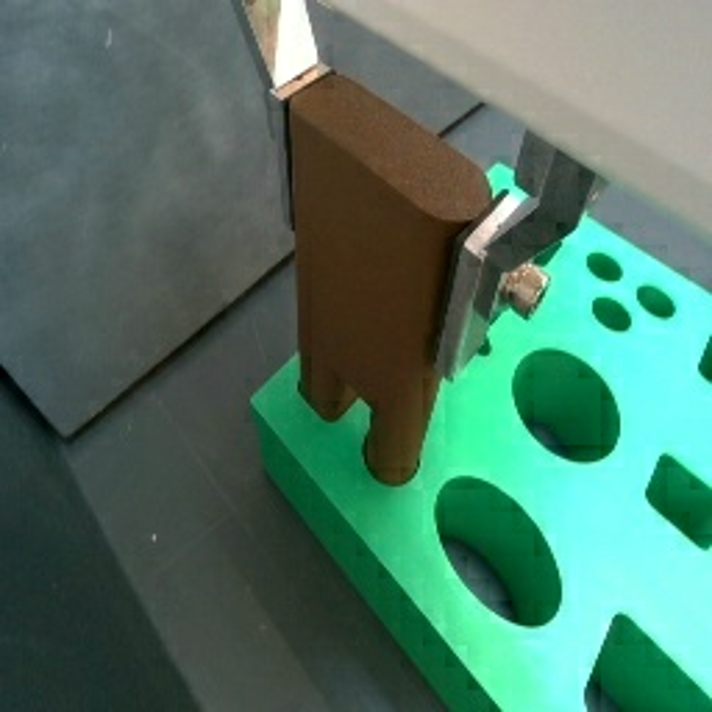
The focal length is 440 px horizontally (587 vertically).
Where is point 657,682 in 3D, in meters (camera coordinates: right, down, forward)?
(0.126, 0.099, 0.176)

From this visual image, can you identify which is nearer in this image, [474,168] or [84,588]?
[474,168]

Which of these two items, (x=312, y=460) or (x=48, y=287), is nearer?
(x=312, y=460)

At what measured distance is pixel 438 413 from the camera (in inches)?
8.55

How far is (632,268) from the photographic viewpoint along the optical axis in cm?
27.1

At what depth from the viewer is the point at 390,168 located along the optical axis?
0.119 meters

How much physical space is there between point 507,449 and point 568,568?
4.6cm

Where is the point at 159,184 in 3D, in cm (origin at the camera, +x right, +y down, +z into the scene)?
(-12.2, -8.5, 28.2)

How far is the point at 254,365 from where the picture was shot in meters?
0.293

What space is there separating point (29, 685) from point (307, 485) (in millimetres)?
114

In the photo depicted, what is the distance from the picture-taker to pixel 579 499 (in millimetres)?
196

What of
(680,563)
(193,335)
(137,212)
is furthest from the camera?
(193,335)

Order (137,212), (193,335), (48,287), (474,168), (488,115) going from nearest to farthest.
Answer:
(474,168) < (48,287) < (137,212) < (193,335) < (488,115)

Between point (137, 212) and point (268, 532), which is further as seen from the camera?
point (137, 212)

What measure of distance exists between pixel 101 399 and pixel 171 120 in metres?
0.142

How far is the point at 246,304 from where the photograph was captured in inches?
12.64

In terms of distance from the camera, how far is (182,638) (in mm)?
211

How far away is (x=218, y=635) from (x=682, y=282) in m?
0.308

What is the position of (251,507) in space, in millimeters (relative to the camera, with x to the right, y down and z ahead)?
(-54, 62, 244)

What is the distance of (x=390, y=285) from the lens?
0.436ft

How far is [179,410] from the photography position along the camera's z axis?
274 millimetres

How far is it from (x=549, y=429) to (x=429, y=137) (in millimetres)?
191
